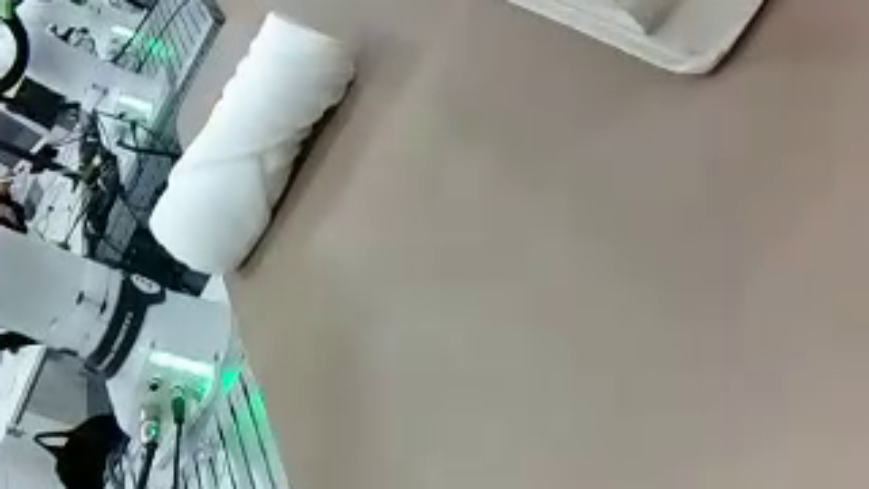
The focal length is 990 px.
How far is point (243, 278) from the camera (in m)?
0.795
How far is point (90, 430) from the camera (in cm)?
212.7
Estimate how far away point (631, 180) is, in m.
0.420
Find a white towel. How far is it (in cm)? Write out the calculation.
Location: (294, 74)
Opposite edges: (183, 262), (316, 32)
Size in pixels = sqrt((316 - 183)^2 + (262 - 32)^2) = 266 px
Actual size ≈ 20.7 cm
Distance from the camera = focal length * actual size / size in pixels = 990 * 20.7 / 266 = 77.0 cm
